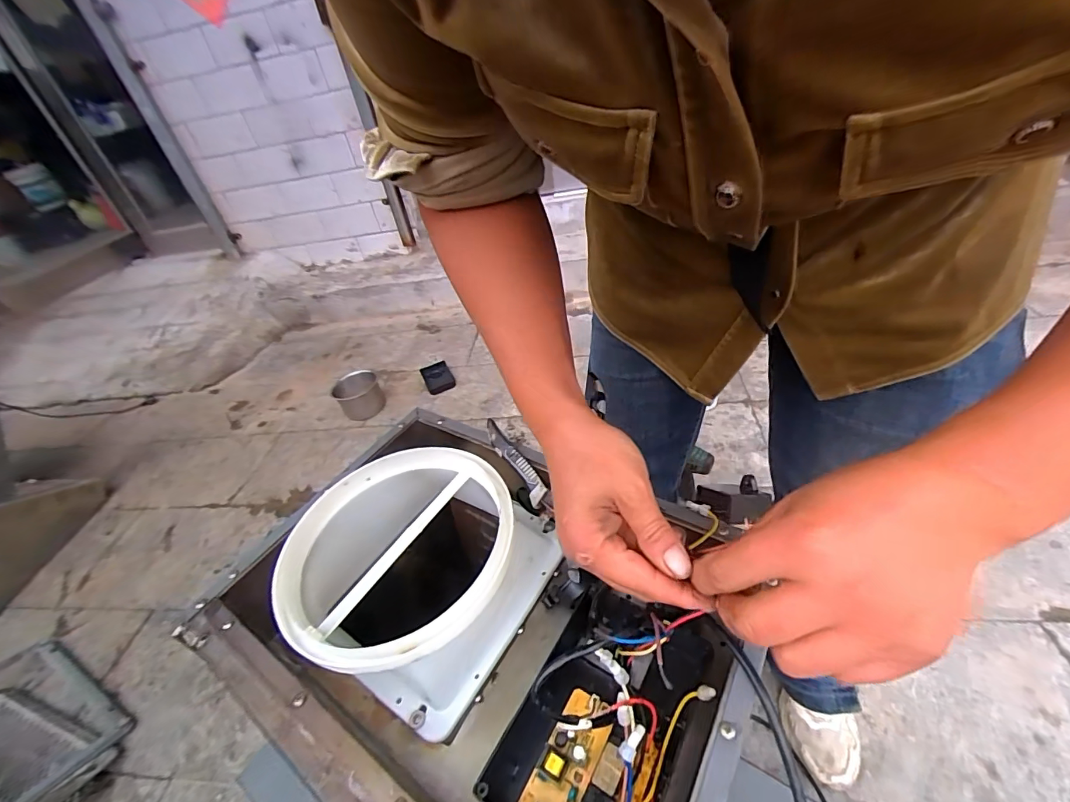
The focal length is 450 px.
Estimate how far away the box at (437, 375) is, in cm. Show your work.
Opposite edges: (432, 363), (444, 392)
Physical size: about 11.3 cm
Size in pixels = sqrt((444 - 432)^2 + (392 - 363)^2) = 31 px
Depth = focal length * physical size / size in pixels = 450 * 11.3 / 31 = 164.0 cm
